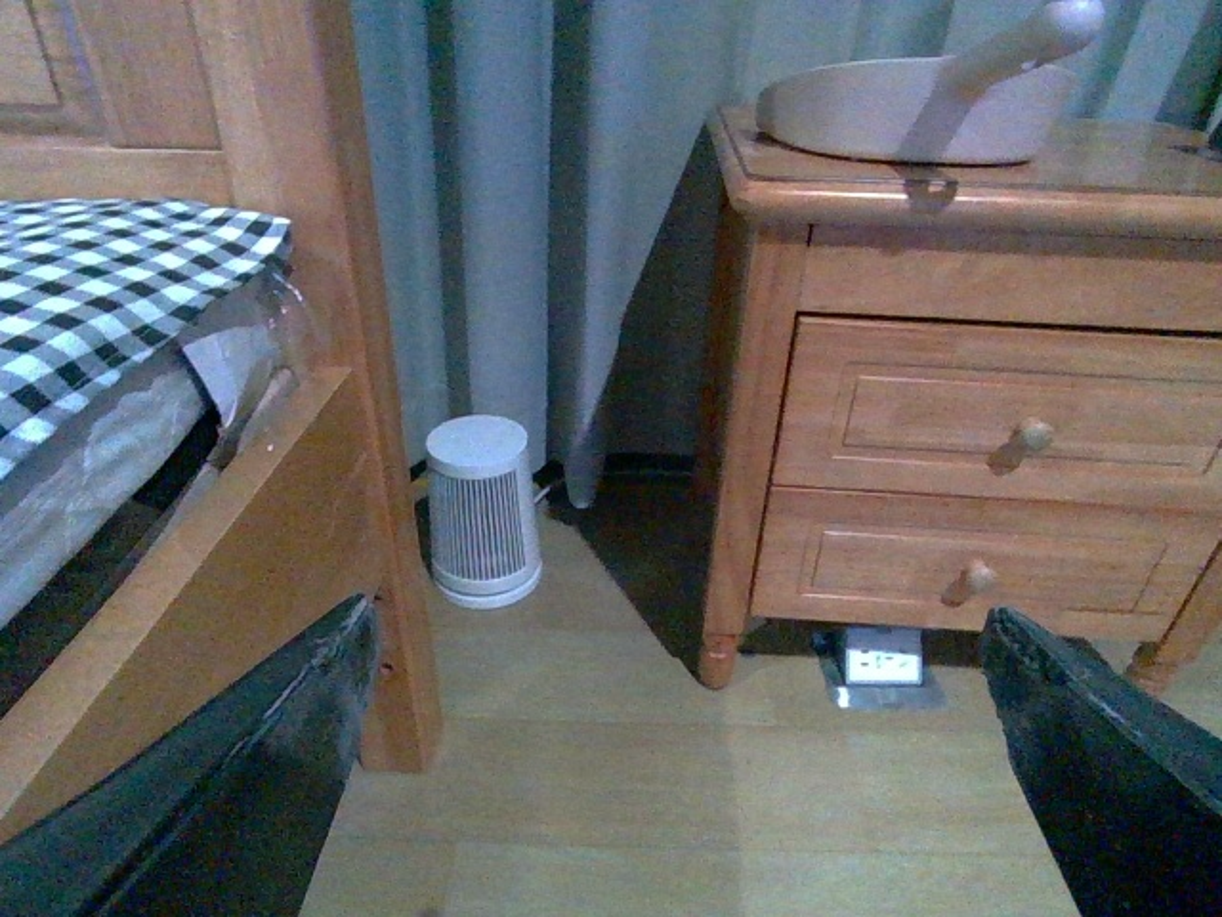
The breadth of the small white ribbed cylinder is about 122 millimetres.
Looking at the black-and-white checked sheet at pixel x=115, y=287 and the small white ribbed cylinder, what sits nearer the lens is the black-and-white checked sheet.
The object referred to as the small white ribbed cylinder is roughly 223 millimetres long.
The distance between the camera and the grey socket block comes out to 759 millimetres.
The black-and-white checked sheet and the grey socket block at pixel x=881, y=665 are 708 millimetres apart.
